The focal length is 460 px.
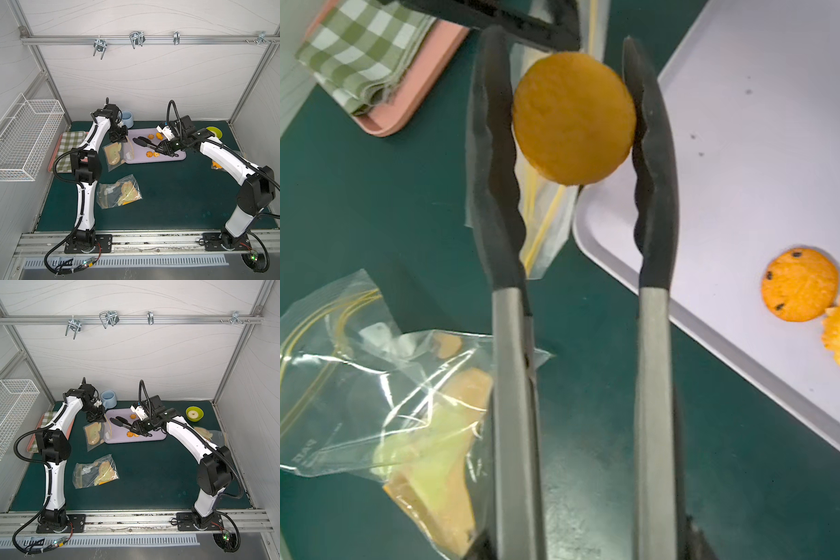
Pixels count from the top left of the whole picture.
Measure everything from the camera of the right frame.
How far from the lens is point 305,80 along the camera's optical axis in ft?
1.91

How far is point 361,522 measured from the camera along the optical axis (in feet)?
1.23

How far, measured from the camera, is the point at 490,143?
10.5 cm

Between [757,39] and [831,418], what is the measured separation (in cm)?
24.9

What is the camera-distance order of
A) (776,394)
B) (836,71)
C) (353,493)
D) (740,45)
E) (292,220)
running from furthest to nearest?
(292,220) → (353,493) → (740,45) → (836,71) → (776,394)

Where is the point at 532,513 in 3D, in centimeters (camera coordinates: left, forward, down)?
(0.4, 7.5, 3.6)

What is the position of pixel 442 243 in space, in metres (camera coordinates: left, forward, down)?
(0.103, 0.417, -0.030)

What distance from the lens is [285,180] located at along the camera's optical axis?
55.1cm

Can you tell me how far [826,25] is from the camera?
0.31 meters

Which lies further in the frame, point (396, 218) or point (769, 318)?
point (396, 218)

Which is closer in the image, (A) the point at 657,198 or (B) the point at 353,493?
(A) the point at 657,198

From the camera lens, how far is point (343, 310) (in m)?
0.37

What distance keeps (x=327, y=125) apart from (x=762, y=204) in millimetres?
480

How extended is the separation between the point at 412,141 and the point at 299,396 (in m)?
0.25

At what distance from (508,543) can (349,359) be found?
0.31 meters

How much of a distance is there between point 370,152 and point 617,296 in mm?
319

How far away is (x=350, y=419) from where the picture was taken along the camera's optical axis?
0.35m

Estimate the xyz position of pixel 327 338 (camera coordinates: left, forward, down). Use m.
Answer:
(0.171, 0.349, 0.041)

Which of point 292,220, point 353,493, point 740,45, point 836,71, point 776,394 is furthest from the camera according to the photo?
point 292,220

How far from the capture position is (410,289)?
42.0cm

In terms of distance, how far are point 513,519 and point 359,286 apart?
0.35 m

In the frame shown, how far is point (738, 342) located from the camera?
0.28 metres
